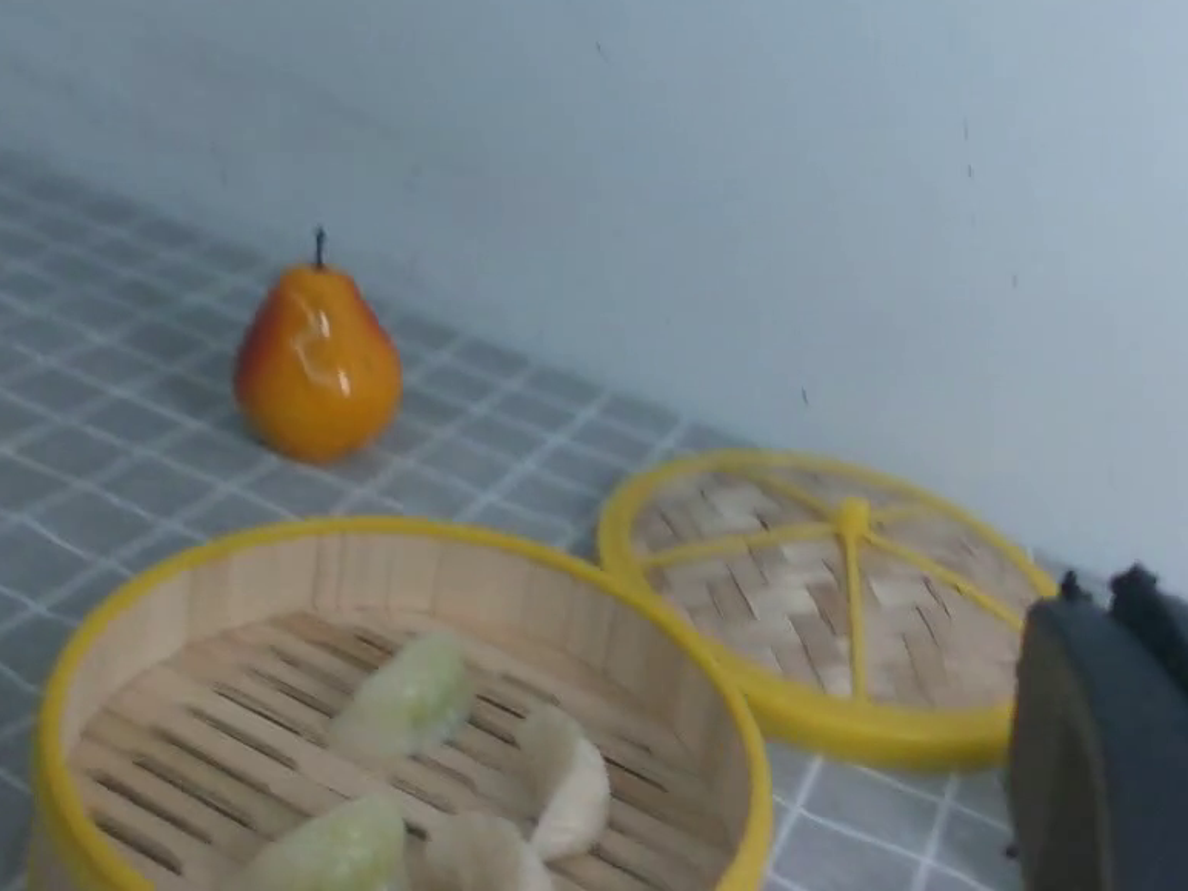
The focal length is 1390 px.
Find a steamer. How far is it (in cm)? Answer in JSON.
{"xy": [157, 644], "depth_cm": 47.6}
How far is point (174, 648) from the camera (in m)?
0.483
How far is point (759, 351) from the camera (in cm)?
72.3
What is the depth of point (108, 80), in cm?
84.6
